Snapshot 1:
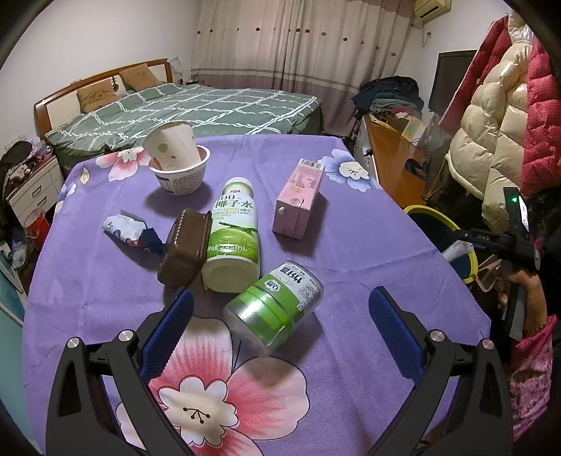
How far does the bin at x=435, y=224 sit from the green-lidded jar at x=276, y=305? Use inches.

20.0 inches

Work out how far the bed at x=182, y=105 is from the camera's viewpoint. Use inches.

54.1 inches

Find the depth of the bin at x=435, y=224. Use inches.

17.6 inches

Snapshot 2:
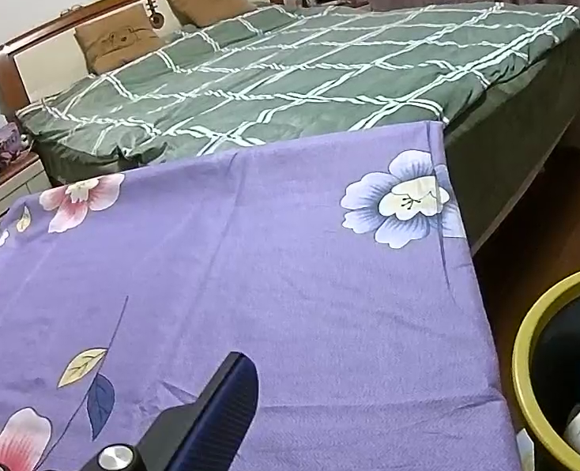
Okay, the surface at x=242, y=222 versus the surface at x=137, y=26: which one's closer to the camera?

the surface at x=242, y=222

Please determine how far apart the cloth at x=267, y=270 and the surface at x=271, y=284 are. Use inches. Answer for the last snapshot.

0.8 inches

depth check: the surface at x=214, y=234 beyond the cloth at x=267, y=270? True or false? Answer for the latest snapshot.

true

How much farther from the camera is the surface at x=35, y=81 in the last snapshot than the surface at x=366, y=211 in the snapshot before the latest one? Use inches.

72.0 inches

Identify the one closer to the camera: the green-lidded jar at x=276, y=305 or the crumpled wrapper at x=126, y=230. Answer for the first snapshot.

the green-lidded jar

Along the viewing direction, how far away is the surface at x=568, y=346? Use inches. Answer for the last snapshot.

13.9 inches

